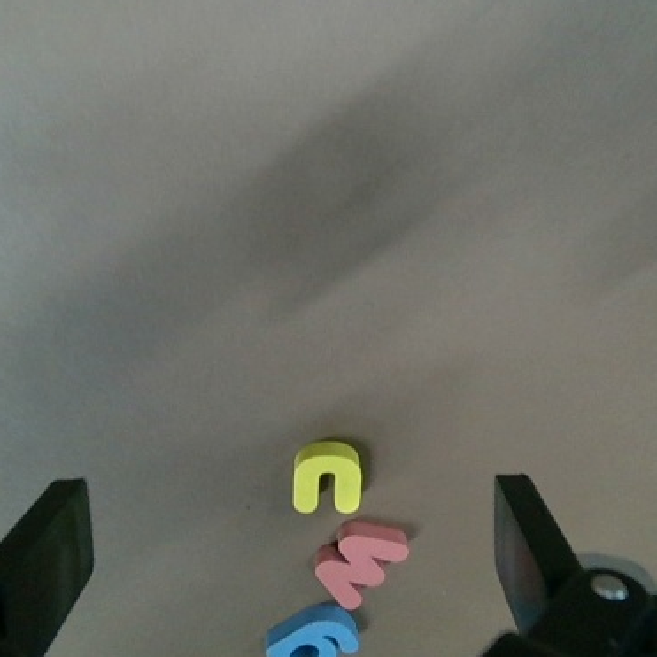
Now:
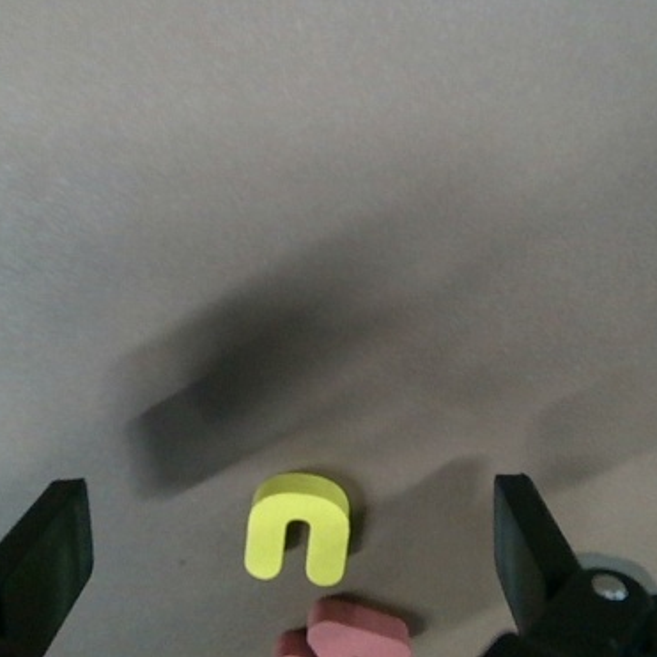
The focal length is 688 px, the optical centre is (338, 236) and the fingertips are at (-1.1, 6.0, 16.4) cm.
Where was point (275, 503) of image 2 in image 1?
[311, 463]
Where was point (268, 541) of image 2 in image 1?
[307, 488]
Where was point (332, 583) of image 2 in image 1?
[352, 511]
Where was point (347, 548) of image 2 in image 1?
[362, 487]
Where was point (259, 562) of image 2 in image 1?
[302, 502]
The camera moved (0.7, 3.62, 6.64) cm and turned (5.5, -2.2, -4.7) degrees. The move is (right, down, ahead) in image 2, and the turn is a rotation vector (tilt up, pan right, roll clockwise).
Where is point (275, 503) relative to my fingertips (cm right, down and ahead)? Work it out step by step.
In image 1: (311, 463)
Lens distortion: small
Without the rotation = (311, 463) rotated by (-5.5, 2.2, 4.7) degrees = (315, 536)
Disparity in x = 315 - 275 = 40 px
Pixels from centre = 315 - 338 = -23 px
Depth = (focal length * move right - pixels from centre * move ahead) / disparity = (688 * 0.7 - (-23) * 6.64) / 40 = (481.6 - (-152.72)) / 40 = 634.32 / 40 = 15.9 cm
Right of the camera = (x - centre x) * depth / focal length = (275 - 338) * 15.9 / 688 = -1.5 cm
Down from the camera = (y - centre y) * depth / focal length = (503 - 236) * 15.9 / 688 = 6.2 cm
Offset = (right, down, depth) - fingertips = (-1.5, 6.2, 15.9) - (-1.1, 6.0, 16.4) = (-0.4, 0.2, -0.5) cm
If I closed now, would that point be between the fingertips? yes
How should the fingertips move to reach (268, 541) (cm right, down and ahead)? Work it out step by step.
In image 1: (307, 488)
Lens distortion: small
Without the rotation = (307, 488) rotated by (-5.5, 2.2, 4.7) degrees = (309, 563)
Disparity in x = 309 - 268 = 41 px
Pixels from centre = 309 - 338 = -29 px
Depth = (focal length * move right - pixels from centre * move ahead) / disparity = (688 * 0.7 - (-29) * 6.64) / 41 = (481.6 - (-192.56)) / 41 = 674.16 / 41 = 16.4 cm
Right of the camera = (x - centre x) * depth / focal length = (268 - 338) * 16.4 / 688 = -1.7 cm
Down from the camera = (y - centre y) * depth / focal length = (541 - 236) * 16.4 / 688 = 7.3 cm
Offset = (right, down, depth) - fingertips = (-1.7, 7.3, 16.4) - (-1.1, 6.0, 16.4) = (-0.6, 1.3, 0.0) cm
If I closed now, would that point be between the fingertips? maybe
